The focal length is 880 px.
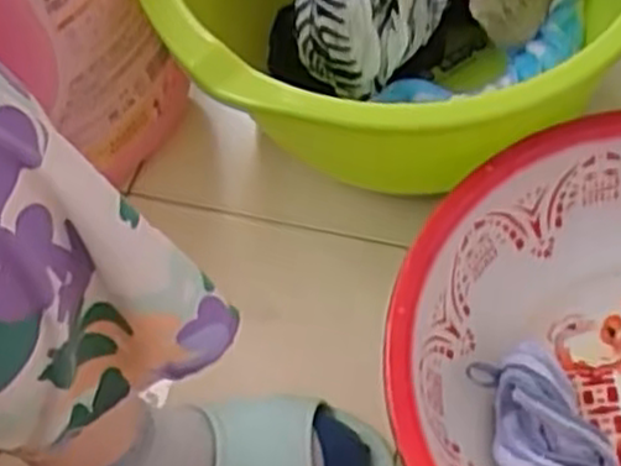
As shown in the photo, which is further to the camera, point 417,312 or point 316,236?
point 316,236

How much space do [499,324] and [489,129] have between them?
0.169 metres

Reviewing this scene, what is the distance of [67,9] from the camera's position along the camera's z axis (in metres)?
0.666

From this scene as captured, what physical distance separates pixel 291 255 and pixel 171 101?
0.173m

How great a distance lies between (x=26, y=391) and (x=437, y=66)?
20.67 inches

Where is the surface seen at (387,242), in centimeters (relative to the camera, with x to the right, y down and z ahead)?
(6.7, 0.8, 75.2)

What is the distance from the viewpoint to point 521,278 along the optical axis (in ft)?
2.256

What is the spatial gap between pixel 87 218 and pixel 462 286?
359 millimetres

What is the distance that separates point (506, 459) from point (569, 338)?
0.128 m

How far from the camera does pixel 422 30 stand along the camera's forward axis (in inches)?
31.07

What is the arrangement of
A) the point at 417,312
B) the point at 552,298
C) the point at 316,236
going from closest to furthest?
the point at 417,312 → the point at 552,298 → the point at 316,236

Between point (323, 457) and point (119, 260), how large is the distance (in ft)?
1.058

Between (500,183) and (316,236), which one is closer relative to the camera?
(500,183)

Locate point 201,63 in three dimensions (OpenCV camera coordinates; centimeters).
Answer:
(-7.4, -11.7, 62.2)

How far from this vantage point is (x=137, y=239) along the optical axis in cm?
36.8

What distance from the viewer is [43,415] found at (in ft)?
1.411

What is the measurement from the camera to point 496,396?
629 millimetres

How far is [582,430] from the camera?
0.576m

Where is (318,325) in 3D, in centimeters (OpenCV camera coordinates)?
(0.8, 7.5, 72.0)

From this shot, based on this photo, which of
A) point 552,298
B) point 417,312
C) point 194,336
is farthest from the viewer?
point 552,298

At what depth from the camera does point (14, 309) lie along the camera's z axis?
1.122 feet

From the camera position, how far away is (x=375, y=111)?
0.586 metres
